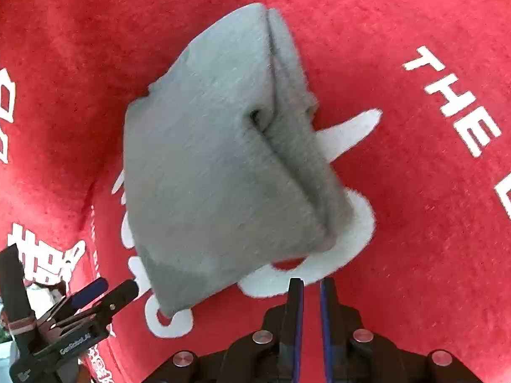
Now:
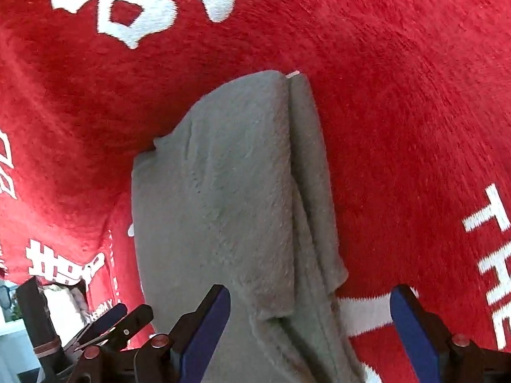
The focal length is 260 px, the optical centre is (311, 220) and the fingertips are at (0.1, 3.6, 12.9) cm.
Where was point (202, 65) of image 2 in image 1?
[199, 14]
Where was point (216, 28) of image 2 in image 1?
out of view
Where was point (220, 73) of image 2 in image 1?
[211, 24]
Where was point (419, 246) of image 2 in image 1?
[372, 82]
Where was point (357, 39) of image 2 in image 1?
out of view
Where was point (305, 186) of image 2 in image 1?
[281, 56]
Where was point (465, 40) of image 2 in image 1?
out of view
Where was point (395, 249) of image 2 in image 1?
[353, 87]
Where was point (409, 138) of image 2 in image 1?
[354, 29]
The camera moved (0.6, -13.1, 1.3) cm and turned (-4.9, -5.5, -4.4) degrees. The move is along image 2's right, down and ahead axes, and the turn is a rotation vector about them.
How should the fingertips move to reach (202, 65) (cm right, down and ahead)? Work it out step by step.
In image 1: (199, 14)
Lens distortion: too large to triangulate
Depth by eye: about 19.1 cm
Right of the camera: about -9.9 cm
Down from the camera: about -14.2 cm
Offset = (right, down, depth) - fingertips = (-9.9, -14.2, 19.1) - (0.1, 3.6, 12.9) = (-10.0, -17.8, 6.2) cm
Between the fingers? no
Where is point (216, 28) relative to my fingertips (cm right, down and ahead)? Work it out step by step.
In image 1: out of view, so can't triangulate
Depth by eye: about 15.8 cm
Right of the camera: about -7.7 cm
Down from the camera: about -15.7 cm
Offset = (right, down, depth) - fingertips = (-7.7, -15.7, 15.8) - (0.1, 3.6, 12.9) = (-7.8, -19.3, 2.9) cm
Between the fingers? no
